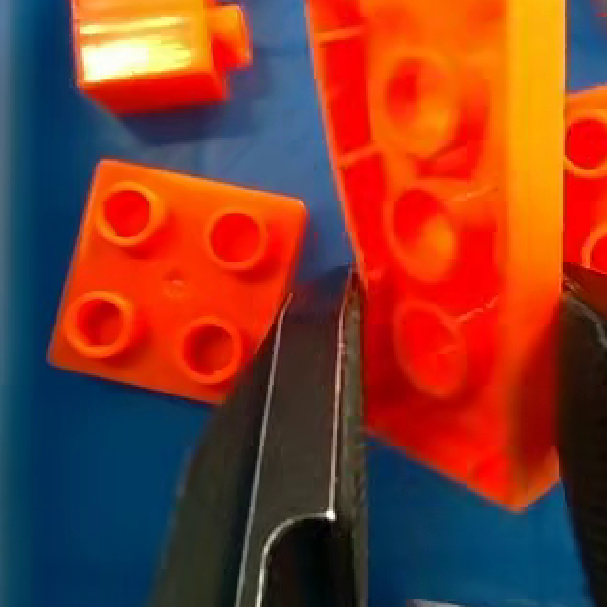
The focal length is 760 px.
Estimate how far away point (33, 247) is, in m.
0.116
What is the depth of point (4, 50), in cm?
12.0
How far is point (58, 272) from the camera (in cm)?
11.6
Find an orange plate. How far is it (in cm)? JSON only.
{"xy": [180, 270], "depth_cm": 10.7}
